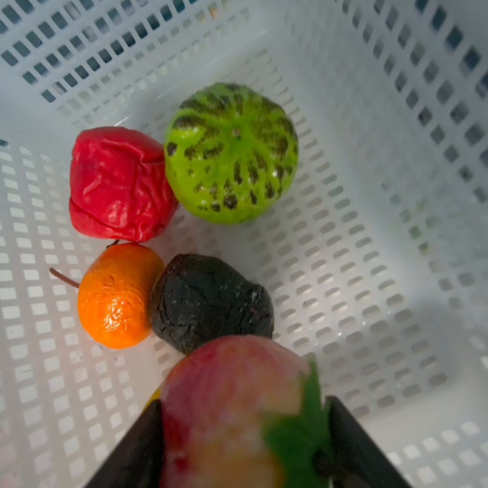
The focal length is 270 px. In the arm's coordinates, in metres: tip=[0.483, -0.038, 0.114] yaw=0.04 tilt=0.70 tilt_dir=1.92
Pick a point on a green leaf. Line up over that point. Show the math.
Green leaf: at (293, 435)
Spot straight below the gripper: (236, 407)
Offset right in the image ≈ 0.020 m
Offset up in the image ≈ 0.000 m
Image right, in the arm's axes = (cos(yaw), sin(yaw)) = (cos(0.04), sin(0.04)) = (0.999, 0.040)
Image up, in the arm's axes = (-sin(yaw), cos(yaw)) = (-0.040, 0.999)
Move = offset right × image right + offset up × image up = 0.020 × (0.999, 0.040) + 0.000 × (-0.040, 0.999) = (0.020, 0.001) m
Target = tip + move = (0.483, -0.038) + (0.020, 0.001) = (0.503, -0.037) m
Distance to move = √(0.020² + 0.001²) = 0.02002 m
Lined up already (within 0.02 m)? 0.02002 ≥ 0.02, so no
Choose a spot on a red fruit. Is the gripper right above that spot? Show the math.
Red fruit: at (118, 186)
Spot straight below the gripper: (236, 407)
Offset right in the image ≈ -0.077 m
Offset up in the image ≈ 0.095 m
Image right, in the arm's axes = (cos(yaw), sin(yaw)) = (cos(0.04), sin(0.04)) = (0.999, 0.040)
Image up, in the arm's axes = (-sin(yaw), cos(yaw)) = (-0.040, 0.999)
Move = offset right × image right + offset up × image up = -0.077 × (0.999, 0.040) + 0.095 × (-0.040, 0.999) = (-0.081, 0.092) m
Target = tip + move = (0.483, -0.038) + (-0.081, 0.092) = (0.402, 0.054) m
Distance to move = √((-0.081)² + 0.092²) = 0.123 m
Lined up (within 0.02 m)? 0.123 ≥ 0.02, so no
